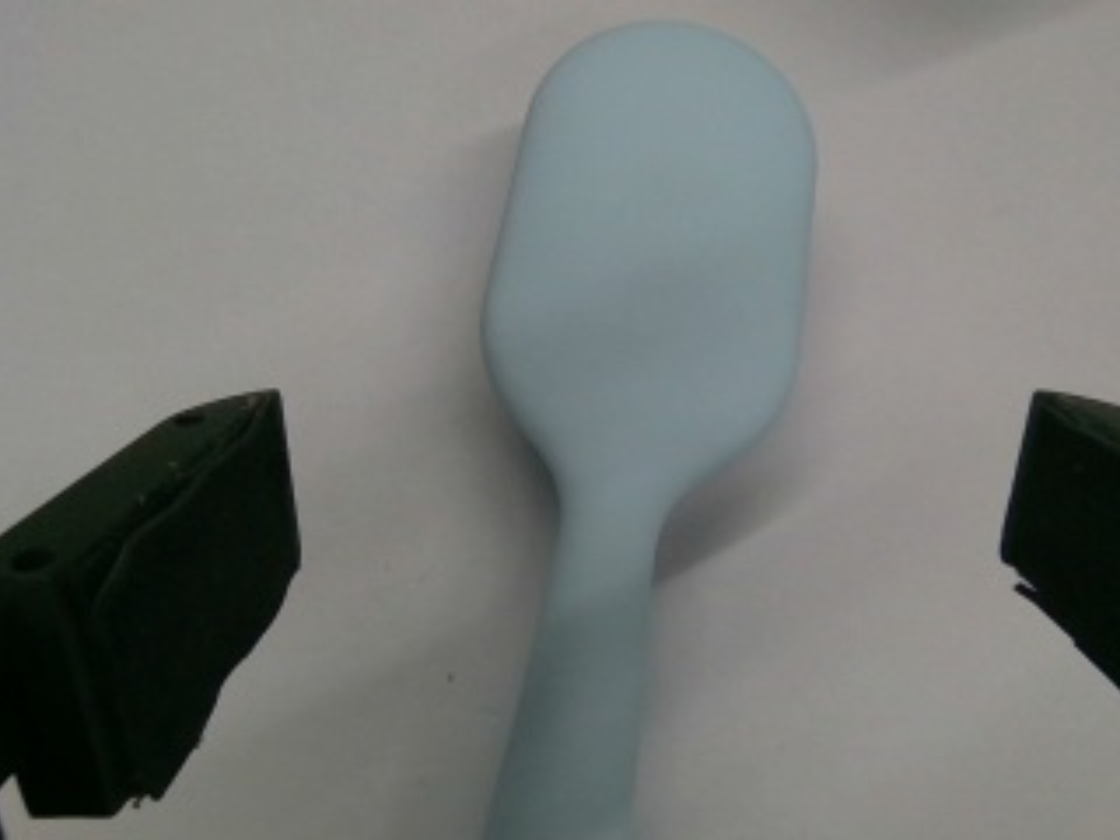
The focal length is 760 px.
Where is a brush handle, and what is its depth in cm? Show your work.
Pixel: (561, 796)
Edges: (528, 668), (647, 677)
Span in the image = sqrt((647 - 528)^2 + (677 - 668)^2) = 119 px
True span: about 2.3 cm
Depth = focal length * true span / span in the image = 760 * 2.3 / 119 = 14.7 cm
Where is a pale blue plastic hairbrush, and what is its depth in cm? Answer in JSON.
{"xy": [649, 257], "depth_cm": 16.5}
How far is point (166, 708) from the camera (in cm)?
6.7
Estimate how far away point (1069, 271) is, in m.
0.227
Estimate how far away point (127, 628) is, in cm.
6.3
